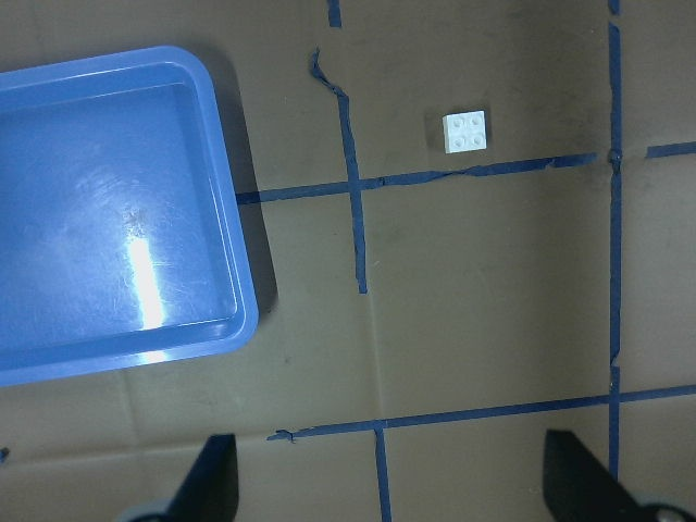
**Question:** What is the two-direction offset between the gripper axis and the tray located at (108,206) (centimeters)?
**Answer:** Left by 23.2 cm; up by 7.4 cm.

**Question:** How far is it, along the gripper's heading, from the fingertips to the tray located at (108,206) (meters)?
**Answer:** 0.307 m.

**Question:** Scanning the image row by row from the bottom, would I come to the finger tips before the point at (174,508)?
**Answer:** No.

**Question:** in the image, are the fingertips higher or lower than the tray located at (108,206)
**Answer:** Lower.

